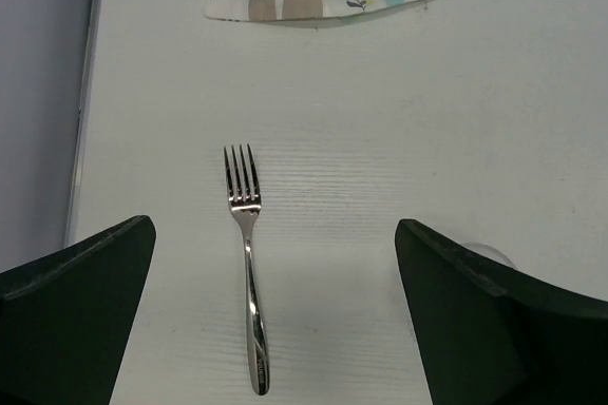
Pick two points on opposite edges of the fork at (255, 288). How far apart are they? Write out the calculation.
True size ≈ 19.1 cm
Edges: (238, 149), (268, 391)
Apparent size = √((268 - 238)² + (391 - 149)²) = 244 px
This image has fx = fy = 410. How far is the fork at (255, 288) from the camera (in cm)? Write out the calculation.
Distance from the camera = focal length × true size / apparent size = 410 × 19.1 / 244 = 32.1 cm
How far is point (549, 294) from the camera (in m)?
0.08
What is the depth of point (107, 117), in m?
0.35
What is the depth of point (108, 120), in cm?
35.3
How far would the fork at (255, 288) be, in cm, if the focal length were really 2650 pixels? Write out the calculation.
Distance from the camera = focal length × true size / apparent size = 2650 × 19.1 / 244 = 207.4 cm
